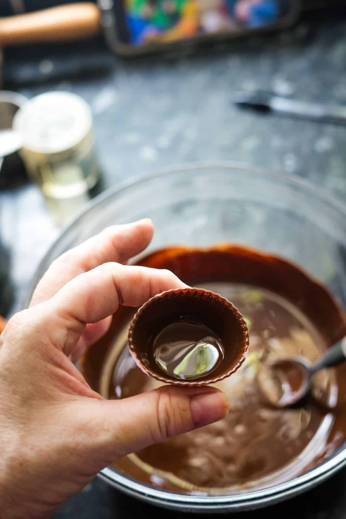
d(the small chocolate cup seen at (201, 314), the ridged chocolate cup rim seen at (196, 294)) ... 0.6 inches.
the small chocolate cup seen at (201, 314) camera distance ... 12.0 inches.
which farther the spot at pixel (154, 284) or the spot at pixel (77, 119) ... The spot at pixel (77, 119).
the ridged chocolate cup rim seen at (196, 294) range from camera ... 11.5 inches.
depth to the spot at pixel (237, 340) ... 11.4 inches.
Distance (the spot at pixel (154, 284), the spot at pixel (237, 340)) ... 1.5 inches.
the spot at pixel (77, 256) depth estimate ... 12.4 inches.
